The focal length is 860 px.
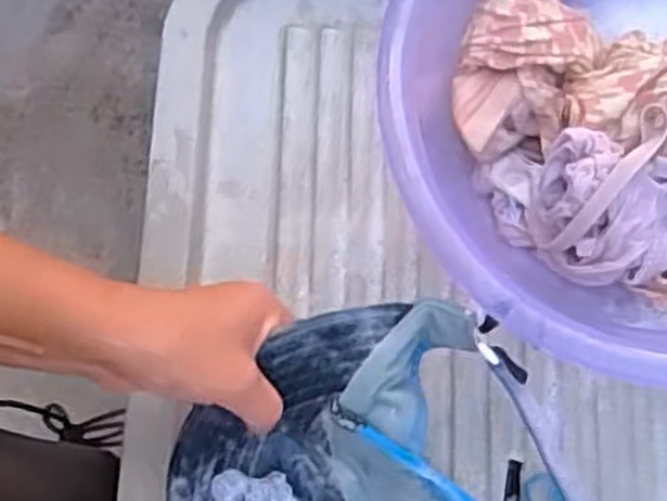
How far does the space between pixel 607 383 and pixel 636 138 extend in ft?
0.493

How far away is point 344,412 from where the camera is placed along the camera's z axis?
1.442 ft

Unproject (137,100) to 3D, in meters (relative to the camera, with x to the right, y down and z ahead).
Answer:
(-0.303, -0.239, 1.481)

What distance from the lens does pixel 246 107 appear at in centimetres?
58.3

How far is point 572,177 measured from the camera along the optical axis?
0.464 meters

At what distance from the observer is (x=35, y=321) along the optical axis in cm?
40.0

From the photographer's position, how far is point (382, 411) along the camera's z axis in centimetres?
44.2

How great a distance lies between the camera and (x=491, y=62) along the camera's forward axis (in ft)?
1.686

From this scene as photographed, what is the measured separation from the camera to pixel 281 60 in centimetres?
59.5

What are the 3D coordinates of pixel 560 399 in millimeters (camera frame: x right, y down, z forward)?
(139, 92, 513)

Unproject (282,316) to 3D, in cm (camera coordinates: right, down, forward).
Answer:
(-2.4, 3.4, 45.6)

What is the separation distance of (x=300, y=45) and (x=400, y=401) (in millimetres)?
266

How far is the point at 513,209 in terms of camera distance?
0.529 metres

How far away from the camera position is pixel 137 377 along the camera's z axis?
417mm
